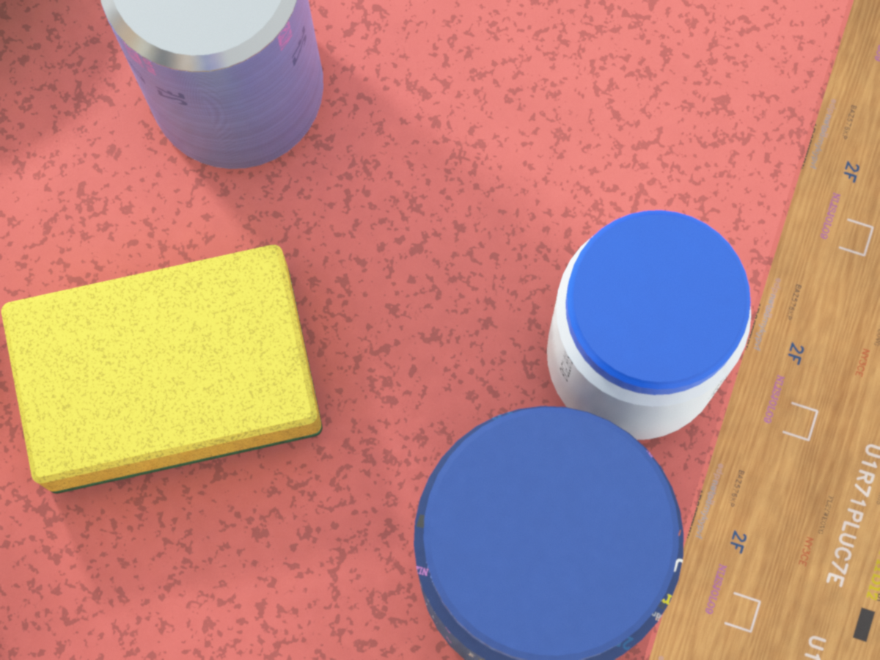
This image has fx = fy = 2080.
[request] Estimate depth: the sponge at (160, 369).
A) 735 millimeters B) 1608 millimeters
[reply] A
[request] Estimate depth: the can at (224, 73).
A) 673 millimeters B) 1042 millimeters
[reply] A
[request] Estimate depth: the jar at (547, 539).
A) 637 millimeters B) 1224 millimeters C) 331 millimeters D) 172 millimeters
[reply] A
[request] Estimate depth: the spot at (490, 584).
A) 214 millimeters B) 634 millimeters C) 369 millimeters D) 1091 millimeters
[reply] B
[request] Estimate depth: the spot at (714, 303).
A) 148 millimeters B) 314 millimeters C) 669 millimeters
[reply] C
[request] Estimate depth: the spot at (869, 85).
A) 1702 millimeters B) 960 millimeters C) 5354 millimeters D) 3019 millimeters
[reply] A
[request] what is distance of the spot at (764, 97) to the camera
A) 2490 millimeters B) 1400 millimeters C) 788 millimeters D) 4427 millimeters
[reply] C
